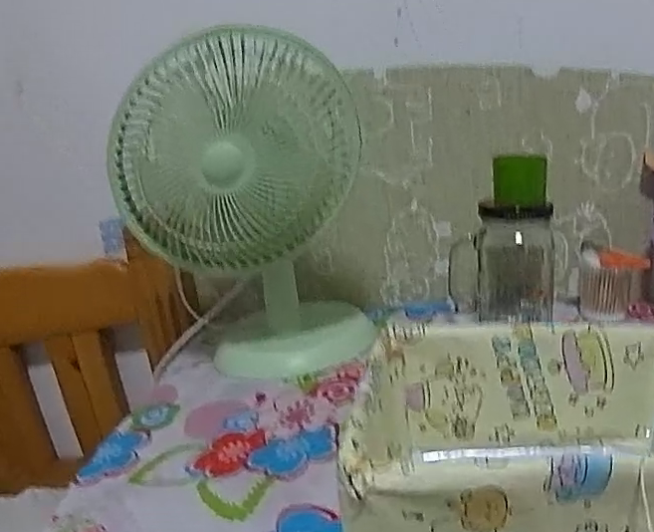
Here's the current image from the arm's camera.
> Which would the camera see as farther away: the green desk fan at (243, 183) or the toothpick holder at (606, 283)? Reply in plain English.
The toothpick holder lies farther out.
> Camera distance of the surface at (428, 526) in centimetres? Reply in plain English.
The camera is 23.5 cm from the surface at (428, 526).
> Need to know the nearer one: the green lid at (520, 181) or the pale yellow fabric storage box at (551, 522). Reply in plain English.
Closer: the pale yellow fabric storage box
